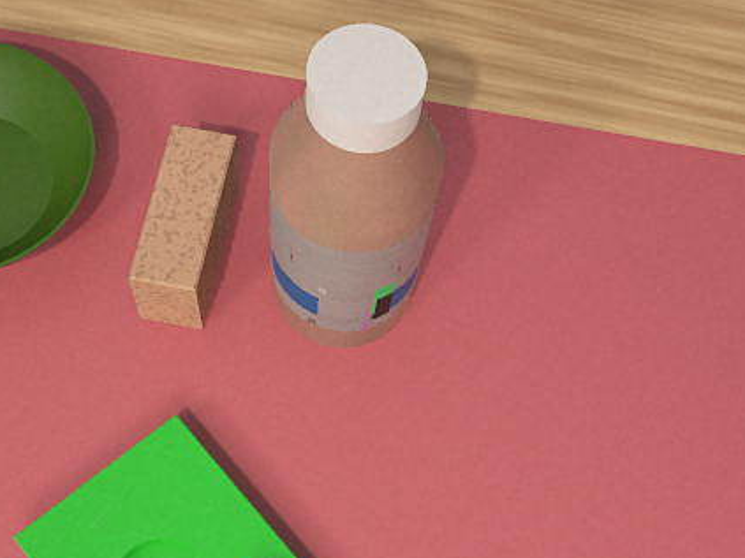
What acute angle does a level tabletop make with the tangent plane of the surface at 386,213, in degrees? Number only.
64
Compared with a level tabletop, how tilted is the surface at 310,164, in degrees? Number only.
64
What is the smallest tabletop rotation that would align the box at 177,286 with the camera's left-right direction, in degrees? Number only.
80
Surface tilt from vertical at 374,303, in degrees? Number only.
0
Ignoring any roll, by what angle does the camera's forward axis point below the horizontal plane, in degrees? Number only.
64
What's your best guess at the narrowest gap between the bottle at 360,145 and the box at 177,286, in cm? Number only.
1.9
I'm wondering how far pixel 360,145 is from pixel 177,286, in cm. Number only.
9.6
